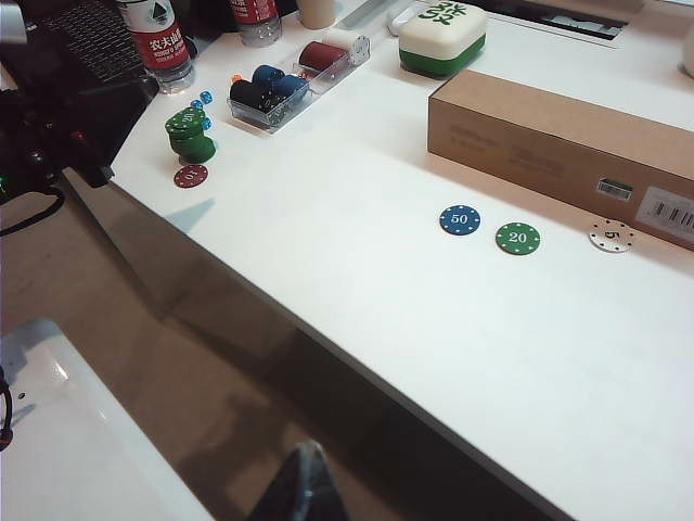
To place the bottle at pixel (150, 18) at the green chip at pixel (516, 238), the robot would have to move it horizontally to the right in the image.
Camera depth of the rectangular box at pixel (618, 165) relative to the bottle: closer.
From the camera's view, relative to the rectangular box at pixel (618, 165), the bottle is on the left.
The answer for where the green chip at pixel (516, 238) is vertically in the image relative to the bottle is down.
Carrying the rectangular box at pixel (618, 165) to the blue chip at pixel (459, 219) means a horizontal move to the left in the frame.
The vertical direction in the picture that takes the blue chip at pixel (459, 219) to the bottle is up.
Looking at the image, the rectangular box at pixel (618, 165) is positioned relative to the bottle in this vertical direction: down.
